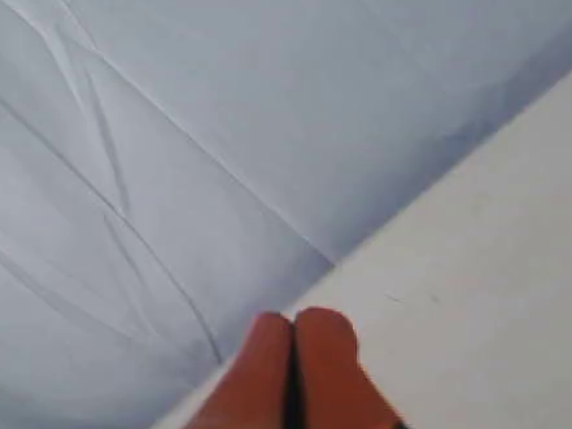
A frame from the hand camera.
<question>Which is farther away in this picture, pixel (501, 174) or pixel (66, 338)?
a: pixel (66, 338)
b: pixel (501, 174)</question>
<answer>a: pixel (66, 338)</answer>
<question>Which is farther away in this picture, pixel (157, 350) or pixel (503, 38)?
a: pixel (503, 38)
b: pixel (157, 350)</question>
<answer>b: pixel (157, 350)</answer>
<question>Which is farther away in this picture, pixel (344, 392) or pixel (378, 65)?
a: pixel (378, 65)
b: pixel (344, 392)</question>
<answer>a: pixel (378, 65)</answer>
